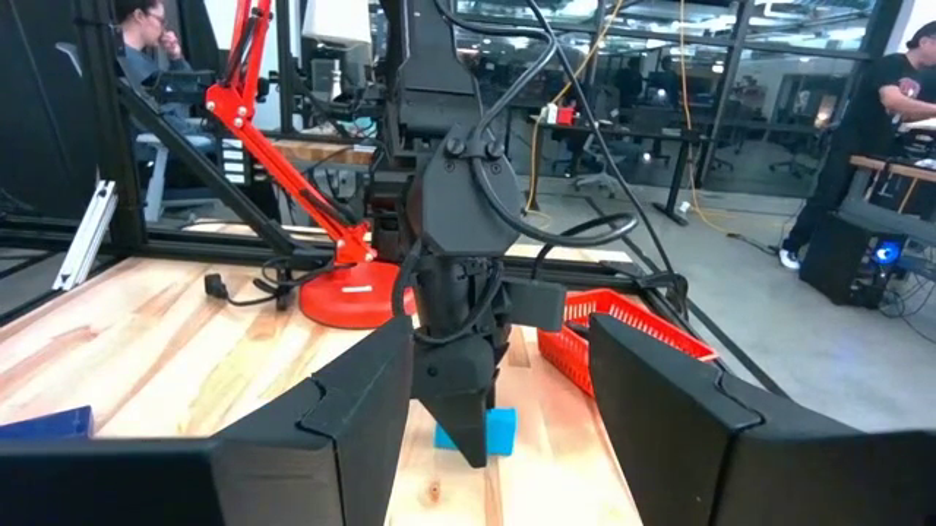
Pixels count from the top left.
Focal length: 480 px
Input: the blue block at (502, 415) less than 50 cm from the end effector fingertips
Output: yes
Input: The red tray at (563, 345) closer than 20 cm to the fingertips?
Output: no
